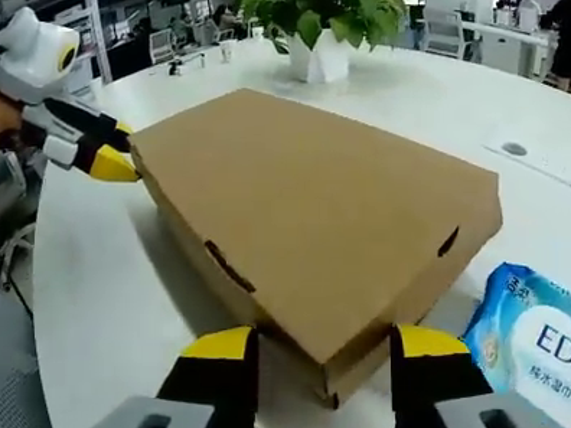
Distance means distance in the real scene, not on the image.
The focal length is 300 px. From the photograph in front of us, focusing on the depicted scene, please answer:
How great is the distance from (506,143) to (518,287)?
12.23 inches

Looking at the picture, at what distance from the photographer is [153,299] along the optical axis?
0.23m

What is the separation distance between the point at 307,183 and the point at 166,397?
12.6 cm

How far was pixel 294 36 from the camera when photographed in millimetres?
571

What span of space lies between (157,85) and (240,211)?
38.16 inches

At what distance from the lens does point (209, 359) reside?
8.9 centimetres

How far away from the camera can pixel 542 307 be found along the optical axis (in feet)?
0.42

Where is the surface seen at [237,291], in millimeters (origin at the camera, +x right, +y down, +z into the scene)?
(-22, 34, 129)

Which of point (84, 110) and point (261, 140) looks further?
point (84, 110)

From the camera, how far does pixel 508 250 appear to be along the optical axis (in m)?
0.21

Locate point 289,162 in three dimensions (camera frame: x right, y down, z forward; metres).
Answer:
(0.002, -0.032, 0.186)

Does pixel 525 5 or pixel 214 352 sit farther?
pixel 525 5

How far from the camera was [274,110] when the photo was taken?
0.861ft

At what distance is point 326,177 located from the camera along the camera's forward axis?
165mm

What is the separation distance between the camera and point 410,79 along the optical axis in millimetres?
615

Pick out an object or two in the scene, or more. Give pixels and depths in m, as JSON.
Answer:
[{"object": "box", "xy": [322, 215], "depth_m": 0.141}]

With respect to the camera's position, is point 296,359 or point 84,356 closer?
point 296,359

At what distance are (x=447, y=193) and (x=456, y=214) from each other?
16mm
